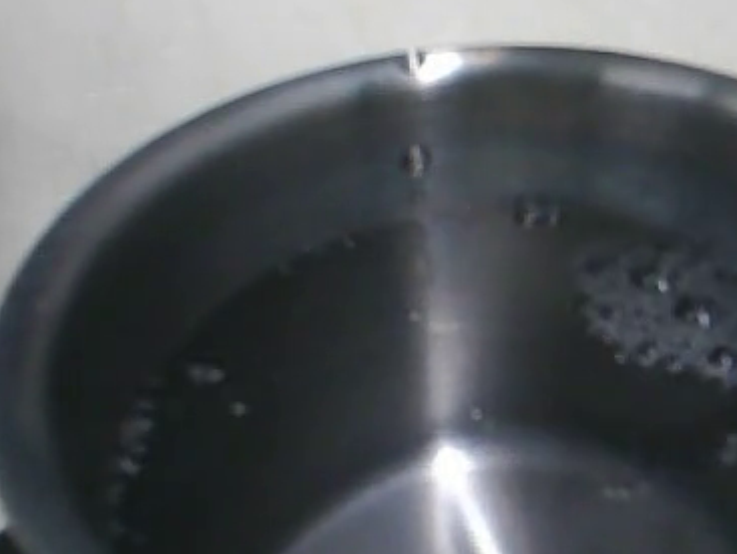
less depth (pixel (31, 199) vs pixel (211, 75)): pixel (31, 199)
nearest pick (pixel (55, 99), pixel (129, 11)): pixel (55, 99)
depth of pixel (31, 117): 26.1 centimeters
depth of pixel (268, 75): 27.2 centimeters
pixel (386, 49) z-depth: 28.0 centimeters
